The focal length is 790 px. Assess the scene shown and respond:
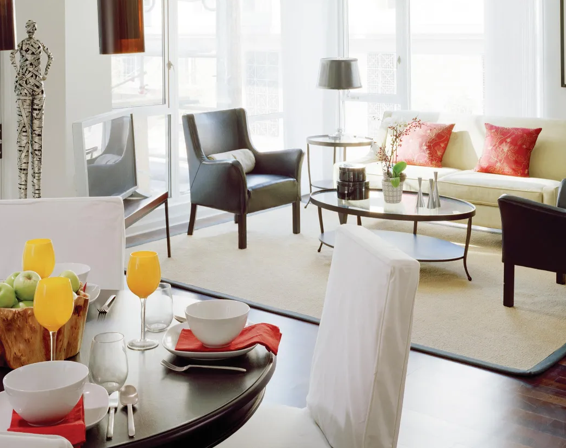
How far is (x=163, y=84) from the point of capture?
263 inches

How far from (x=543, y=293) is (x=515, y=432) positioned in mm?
1873

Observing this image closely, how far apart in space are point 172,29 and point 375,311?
17.3ft

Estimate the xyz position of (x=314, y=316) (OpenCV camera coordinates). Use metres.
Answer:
(0.18, 0.51, 4.41)

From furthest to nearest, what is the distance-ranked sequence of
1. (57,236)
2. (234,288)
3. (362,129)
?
(362,129) > (234,288) > (57,236)

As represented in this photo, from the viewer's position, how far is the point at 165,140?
6.81 meters

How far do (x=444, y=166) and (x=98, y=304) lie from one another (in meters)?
4.83

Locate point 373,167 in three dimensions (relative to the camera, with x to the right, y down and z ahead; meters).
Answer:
(0.76, -0.48, 6.64)

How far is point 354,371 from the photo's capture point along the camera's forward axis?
1.87 meters

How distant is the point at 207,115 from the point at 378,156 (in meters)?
1.44

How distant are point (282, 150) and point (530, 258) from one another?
8.62ft

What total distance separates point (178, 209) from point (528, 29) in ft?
11.1

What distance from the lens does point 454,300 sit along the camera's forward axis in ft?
15.3

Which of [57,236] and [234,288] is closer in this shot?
[57,236]

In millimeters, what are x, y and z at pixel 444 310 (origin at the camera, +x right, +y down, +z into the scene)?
(920, 491, 4475)

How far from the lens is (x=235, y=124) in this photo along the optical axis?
21.8ft

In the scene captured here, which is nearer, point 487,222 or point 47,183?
point 47,183

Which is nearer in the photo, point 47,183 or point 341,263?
point 341,263

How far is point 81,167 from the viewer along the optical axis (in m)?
4.72

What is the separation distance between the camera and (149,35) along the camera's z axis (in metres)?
6.52

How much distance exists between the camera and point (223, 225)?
6695mm

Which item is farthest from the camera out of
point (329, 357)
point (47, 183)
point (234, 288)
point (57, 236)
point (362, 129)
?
point (362, 129)

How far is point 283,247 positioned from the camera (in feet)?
19.5
